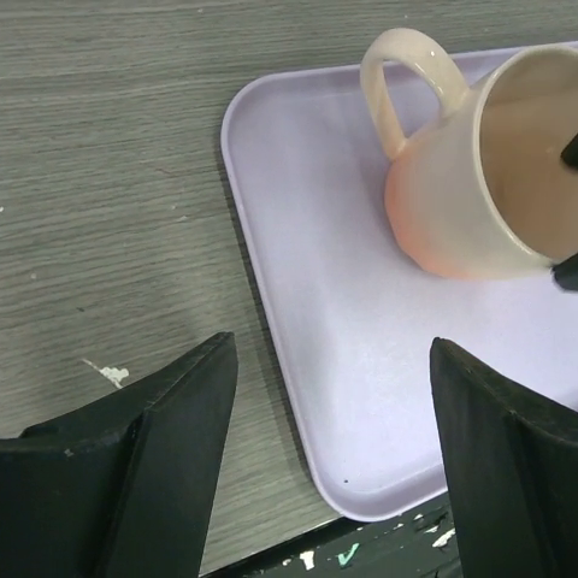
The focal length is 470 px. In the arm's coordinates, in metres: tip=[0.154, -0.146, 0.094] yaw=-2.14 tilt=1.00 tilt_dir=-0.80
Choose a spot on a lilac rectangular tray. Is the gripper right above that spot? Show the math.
Lilac rectangular tray: at (314, 301)
Spot straight below the gripper: (278, 338)
Offset right in the image: about 0.019 m
Offset up in the image: about 0.018 m
Image right, in the arm's axes = (cos(yaw), sin(yaw)) = (cos(-2.14), sin(-2.14)) = (-0.539, -0.842)
Image up, in the arm's axes = (-sin(yaw), cos(yaw)) = (0.842, -0.539)
Move = offset right * image right + offset up * image up = 0.019 * (-0.539, -0.842) + 0.018 * (0.842, -0.539) = (0.005, -0.026) m
New position = tip + move = (0.154, -0.146) + (0.005, -0.026) = (0.159, -0.172) m
Distance to move = sqrt(0.005^2 + (-0.026)^2) = 0.026 m
Lined up (within 0.02 m)? 0.026 >= 0.02, so no
